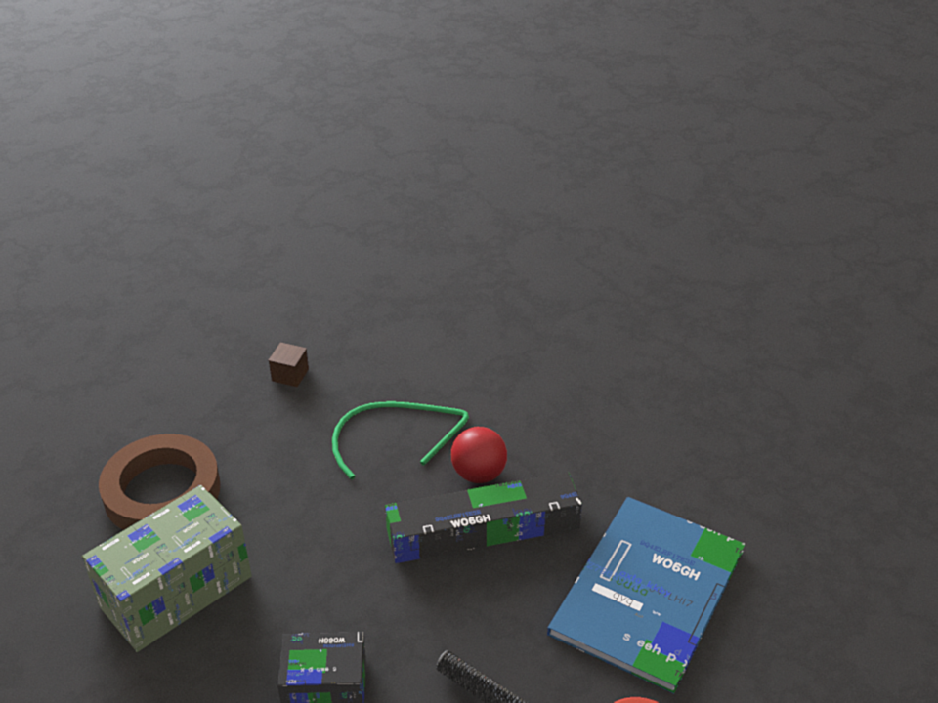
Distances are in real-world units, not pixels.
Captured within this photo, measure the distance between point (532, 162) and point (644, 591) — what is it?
75.9 centimetres

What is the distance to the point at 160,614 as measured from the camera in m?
1.007

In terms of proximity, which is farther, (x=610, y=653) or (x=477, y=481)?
(x=477, y=481)

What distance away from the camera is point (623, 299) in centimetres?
139.0

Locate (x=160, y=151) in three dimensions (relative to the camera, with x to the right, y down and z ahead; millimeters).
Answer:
(-443, -287, 1644)

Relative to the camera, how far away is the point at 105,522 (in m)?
1.122

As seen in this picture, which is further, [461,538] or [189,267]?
[189,267]

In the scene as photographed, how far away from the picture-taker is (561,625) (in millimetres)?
1018

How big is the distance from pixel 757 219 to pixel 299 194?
24.30 inches

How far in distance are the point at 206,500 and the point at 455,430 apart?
0.286m

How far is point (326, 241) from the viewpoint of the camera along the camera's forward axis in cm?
147.9

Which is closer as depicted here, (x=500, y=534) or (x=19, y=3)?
(x=500, y=534)

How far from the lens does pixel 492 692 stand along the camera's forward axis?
955 millimetres

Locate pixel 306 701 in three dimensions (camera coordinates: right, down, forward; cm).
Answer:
(-13.6, 29.3, 95.8)

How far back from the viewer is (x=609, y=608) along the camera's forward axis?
3.386 ft

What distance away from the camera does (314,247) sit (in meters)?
1.469

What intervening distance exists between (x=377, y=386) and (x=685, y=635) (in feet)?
1.463
